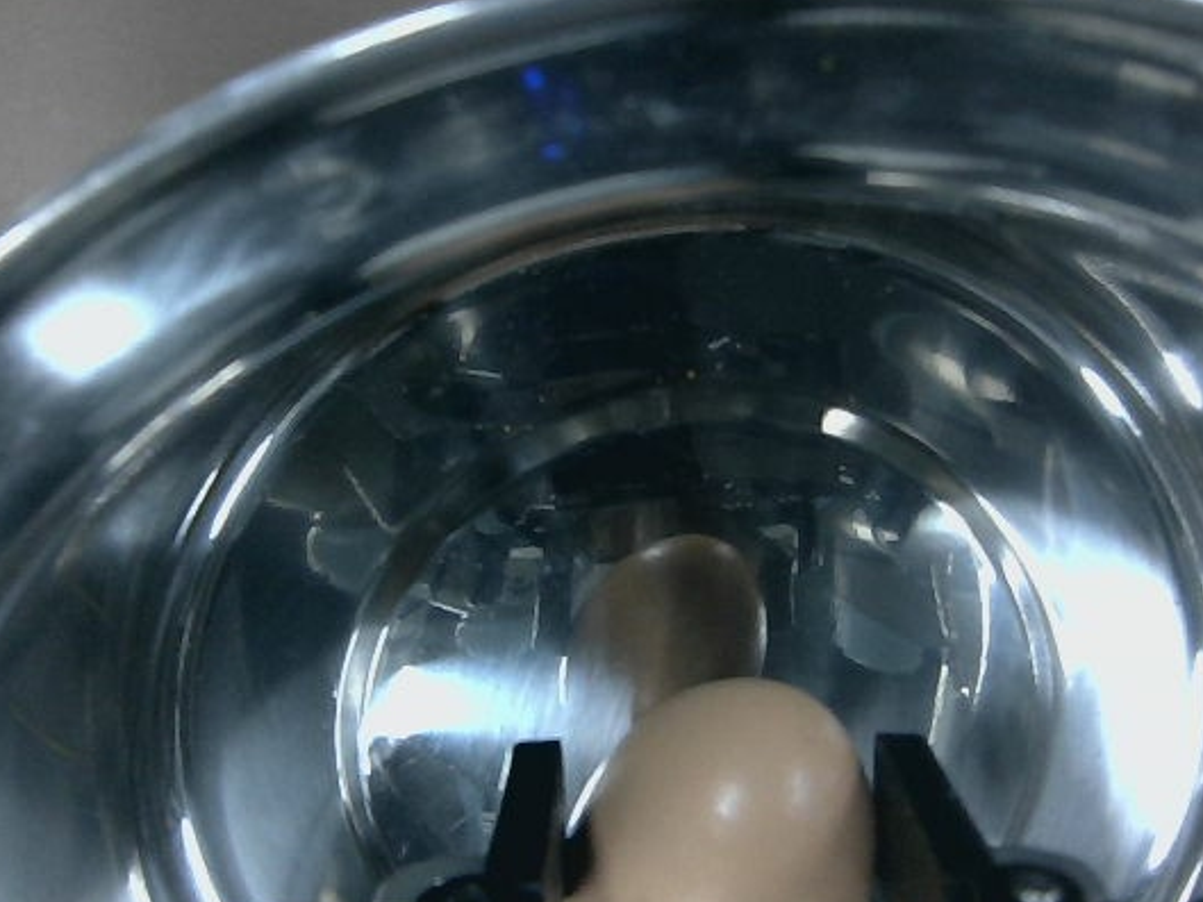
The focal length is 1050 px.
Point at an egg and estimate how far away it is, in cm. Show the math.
Pixel: (726, 830)
Edges: (587, 822), (869, 822)
Span in the image = 869 - 587 = 282 px
Real span ≈ 3.8 cm
Distance from the camera = focal length × real span / span in the image = 1050 × 3.8 / 282 = 14.1 cm
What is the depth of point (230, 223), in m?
0.083
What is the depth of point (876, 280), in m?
0.167
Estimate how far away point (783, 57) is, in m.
0.095
